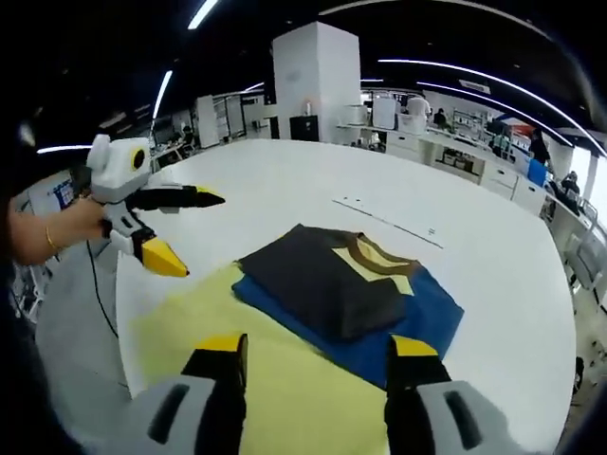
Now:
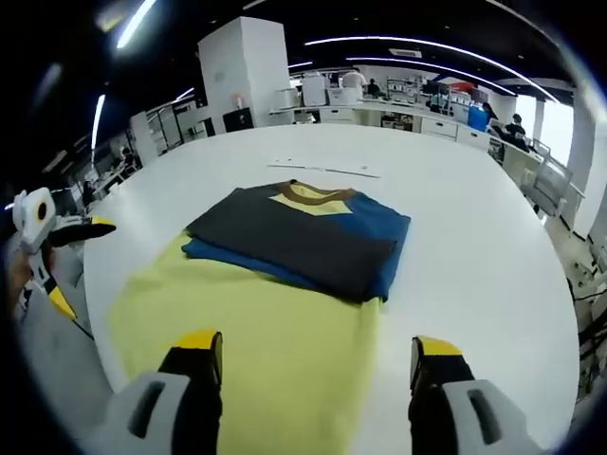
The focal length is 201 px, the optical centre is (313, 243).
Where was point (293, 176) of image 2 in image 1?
[360, 227]
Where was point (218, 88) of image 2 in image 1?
[288, 89]
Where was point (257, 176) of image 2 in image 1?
[321, 212]
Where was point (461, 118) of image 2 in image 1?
[522, 169]
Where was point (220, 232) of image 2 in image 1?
[276, 279]
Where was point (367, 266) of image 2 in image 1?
hidden
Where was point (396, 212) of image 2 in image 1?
[453, 301]
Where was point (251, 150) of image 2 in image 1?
[317, 172]
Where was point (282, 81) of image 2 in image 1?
[352, 95]
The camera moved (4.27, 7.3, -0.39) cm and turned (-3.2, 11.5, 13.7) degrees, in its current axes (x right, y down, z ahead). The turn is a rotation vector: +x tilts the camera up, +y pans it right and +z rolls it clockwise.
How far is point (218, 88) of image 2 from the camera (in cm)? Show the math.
In image 1: (288, 89)
Lens distortion: too large to triangulate
Depth by eye ≈ 207.0 cm
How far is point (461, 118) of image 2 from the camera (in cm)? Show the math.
In image 1: (522, 169)
Lens distortion: too large to triangulate
Depth by eye ≈ 160.3 cm
